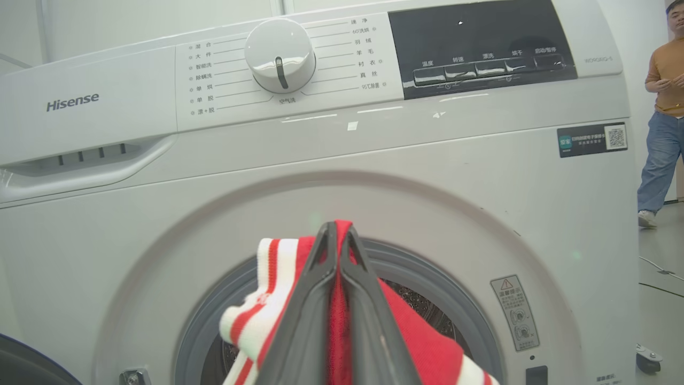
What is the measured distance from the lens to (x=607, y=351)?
0.202m

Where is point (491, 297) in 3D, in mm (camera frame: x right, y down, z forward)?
(121, 75, 210)

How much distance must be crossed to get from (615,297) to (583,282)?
0.033 m

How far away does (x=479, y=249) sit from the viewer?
203 millimetres

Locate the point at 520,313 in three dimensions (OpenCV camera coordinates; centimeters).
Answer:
(14.5, 8.9, 20.9)

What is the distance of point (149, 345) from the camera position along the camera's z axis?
0.221 meters

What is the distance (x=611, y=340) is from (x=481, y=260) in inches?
5.08

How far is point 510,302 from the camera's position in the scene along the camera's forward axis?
0.209m

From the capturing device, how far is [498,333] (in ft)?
0.700

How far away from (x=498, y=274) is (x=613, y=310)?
98 mm

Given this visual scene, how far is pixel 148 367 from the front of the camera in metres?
0.223

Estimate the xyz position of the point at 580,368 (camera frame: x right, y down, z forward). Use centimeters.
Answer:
(19.6, 13.5, 20.4)

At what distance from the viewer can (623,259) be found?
0.197 metres

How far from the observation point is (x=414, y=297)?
21.7 centimetres

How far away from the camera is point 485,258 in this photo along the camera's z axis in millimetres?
204
